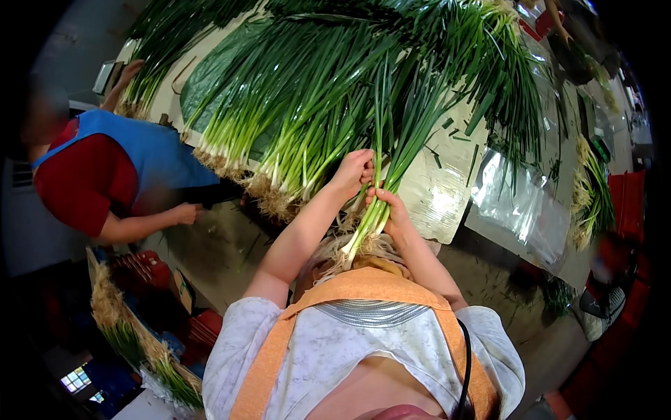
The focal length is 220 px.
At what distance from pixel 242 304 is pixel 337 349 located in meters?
0.16

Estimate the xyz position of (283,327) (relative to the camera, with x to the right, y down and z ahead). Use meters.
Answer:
(-0.059, 0.148, 0.235)

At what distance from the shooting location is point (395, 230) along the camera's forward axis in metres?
0.42

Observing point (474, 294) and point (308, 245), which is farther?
point (474, 294)

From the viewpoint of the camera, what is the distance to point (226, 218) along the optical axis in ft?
5.01

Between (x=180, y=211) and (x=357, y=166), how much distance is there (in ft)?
2.05

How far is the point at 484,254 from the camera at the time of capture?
1.31m

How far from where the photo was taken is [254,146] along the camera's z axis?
2.031 feet

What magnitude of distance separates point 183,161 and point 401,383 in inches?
36.30

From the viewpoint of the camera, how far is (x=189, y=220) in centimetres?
62.3

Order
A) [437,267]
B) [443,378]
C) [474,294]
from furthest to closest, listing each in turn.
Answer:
1. [474,294]
2. [437,267]
3. [443,378]

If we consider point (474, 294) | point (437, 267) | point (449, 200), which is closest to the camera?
point (437, 267)

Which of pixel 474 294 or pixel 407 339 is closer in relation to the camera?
pixel 407 339

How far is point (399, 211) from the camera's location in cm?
40.9

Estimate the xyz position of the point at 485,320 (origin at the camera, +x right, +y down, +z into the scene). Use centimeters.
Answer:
(24.4, 17.6, 24.0)

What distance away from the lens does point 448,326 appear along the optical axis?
0.20m

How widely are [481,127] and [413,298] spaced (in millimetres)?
590

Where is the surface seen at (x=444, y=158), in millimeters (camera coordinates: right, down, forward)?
(331, -144, 555)

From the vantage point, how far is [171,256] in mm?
1658

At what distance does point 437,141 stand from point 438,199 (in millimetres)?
169

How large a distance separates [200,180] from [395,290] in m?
0.88

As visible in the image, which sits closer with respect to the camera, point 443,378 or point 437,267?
point 443,378

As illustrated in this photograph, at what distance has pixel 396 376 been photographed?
0.557ft
